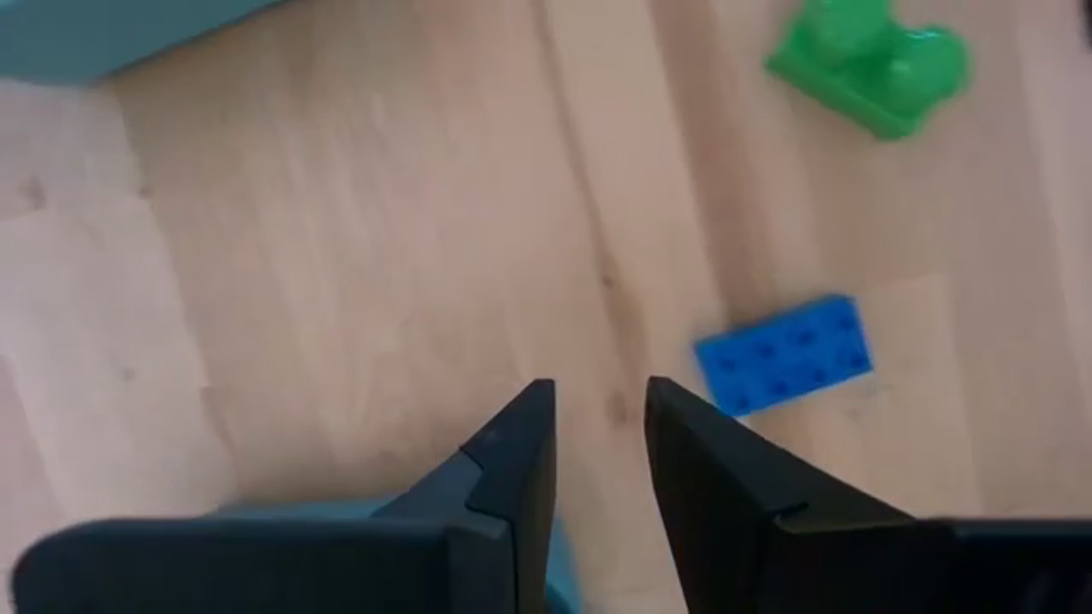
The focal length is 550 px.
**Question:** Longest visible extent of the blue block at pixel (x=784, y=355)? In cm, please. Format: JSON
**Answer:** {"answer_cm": 6.6}

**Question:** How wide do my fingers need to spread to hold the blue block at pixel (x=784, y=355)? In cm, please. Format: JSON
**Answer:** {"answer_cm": 3.3}

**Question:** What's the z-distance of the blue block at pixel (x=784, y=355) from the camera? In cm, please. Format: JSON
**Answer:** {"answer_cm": 22.2}

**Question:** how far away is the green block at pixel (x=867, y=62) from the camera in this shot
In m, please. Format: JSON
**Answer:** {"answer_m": 0.203}

